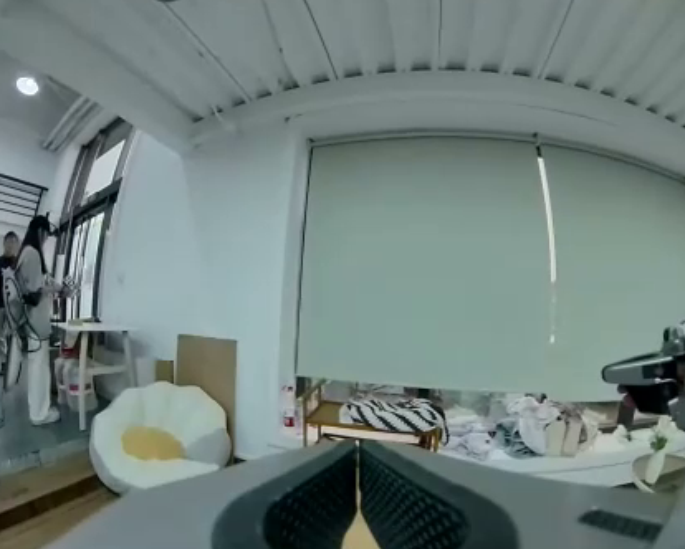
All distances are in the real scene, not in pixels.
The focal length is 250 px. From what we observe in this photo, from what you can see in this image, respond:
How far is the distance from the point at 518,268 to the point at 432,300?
0.618 meters

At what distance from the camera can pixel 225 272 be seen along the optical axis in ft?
5.830

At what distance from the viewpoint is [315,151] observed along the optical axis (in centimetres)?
200.3

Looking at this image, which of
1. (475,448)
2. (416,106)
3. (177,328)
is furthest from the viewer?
(177,328)

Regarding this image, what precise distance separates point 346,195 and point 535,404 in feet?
6.323

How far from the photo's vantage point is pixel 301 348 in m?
1.721

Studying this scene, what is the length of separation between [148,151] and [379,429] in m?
3.592

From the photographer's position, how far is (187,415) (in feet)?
4.620

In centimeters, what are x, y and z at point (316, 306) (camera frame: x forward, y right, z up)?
(174.6, -18.3, -22.5)

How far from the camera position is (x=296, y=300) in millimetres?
1778

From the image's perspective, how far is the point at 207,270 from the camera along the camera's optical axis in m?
1.835

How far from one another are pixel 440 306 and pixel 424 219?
1.979 ft

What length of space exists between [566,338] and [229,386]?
7.753 feet

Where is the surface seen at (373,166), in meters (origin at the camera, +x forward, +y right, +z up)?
(1.827, 0.219, 0.814)

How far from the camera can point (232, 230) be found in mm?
1826

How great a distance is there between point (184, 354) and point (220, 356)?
39.9 centimetres

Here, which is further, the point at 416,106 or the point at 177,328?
the point at 177,328

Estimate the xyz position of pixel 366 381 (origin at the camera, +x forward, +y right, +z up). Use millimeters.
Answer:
(1547, 157, -708)

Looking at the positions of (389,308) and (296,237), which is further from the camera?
(296,237)

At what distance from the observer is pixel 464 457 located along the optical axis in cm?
112.2

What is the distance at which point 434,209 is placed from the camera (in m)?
1.643

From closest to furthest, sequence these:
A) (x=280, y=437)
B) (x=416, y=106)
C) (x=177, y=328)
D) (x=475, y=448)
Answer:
(x=475, y=448)
(x=280, y=437)
(x=416, y=106)
(x=177, y=328)
